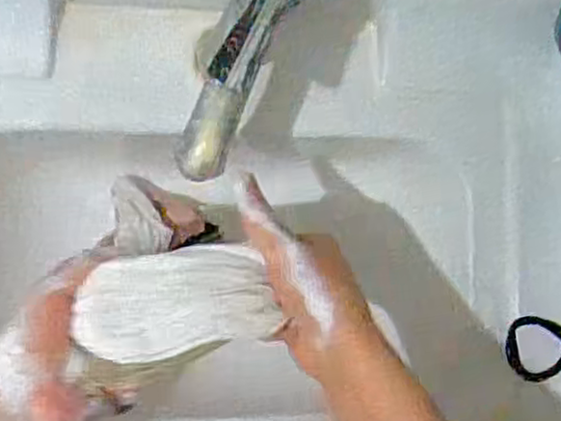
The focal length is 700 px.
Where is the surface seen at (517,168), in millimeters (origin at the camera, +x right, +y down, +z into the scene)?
(181, -31, 556)

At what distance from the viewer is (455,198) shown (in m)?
0.57

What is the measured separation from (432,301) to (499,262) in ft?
0.21

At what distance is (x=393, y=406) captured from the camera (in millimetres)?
367

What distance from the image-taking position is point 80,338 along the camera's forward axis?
37.2 centimetres

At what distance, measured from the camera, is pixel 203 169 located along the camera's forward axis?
1.362ft

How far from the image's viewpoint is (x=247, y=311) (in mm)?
400

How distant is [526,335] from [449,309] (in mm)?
62

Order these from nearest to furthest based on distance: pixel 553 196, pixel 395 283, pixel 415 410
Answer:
pixel 415 410 → pixel 553 196 → pixel 395 283

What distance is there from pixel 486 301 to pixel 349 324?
0.738ft

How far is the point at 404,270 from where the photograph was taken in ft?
2.00

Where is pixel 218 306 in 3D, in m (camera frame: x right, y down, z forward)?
(-0.036, 0.055, 0.399)

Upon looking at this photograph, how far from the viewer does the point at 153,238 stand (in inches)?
22.54

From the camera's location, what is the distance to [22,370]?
35.5cm

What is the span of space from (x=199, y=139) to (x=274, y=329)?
119 millimetres

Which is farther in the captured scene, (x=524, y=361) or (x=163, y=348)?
(x=524, y=361)

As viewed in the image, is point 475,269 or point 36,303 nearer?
point 36,303

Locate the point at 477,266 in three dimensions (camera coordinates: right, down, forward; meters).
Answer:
(0.158, 0.046, 0.573)

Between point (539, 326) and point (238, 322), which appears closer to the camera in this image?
point (238, 322)

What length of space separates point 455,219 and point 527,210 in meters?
0.05

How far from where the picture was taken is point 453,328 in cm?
58.8

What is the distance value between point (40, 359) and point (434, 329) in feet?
1.15

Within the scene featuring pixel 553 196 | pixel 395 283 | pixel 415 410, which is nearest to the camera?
pixel 415 410
